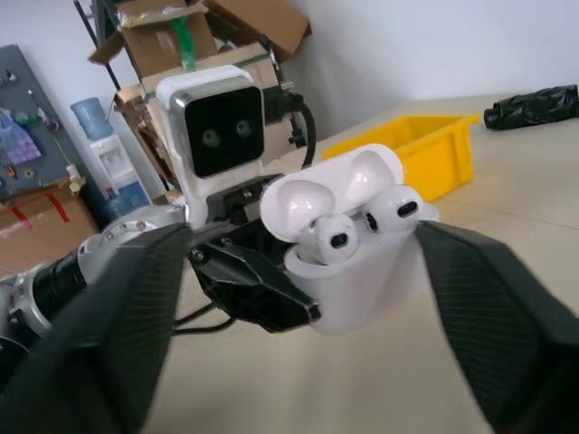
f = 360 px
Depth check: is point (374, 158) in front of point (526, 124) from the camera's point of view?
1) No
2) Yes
2
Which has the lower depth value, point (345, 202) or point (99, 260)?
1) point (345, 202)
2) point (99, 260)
1
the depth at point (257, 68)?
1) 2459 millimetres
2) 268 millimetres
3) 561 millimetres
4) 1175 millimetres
4
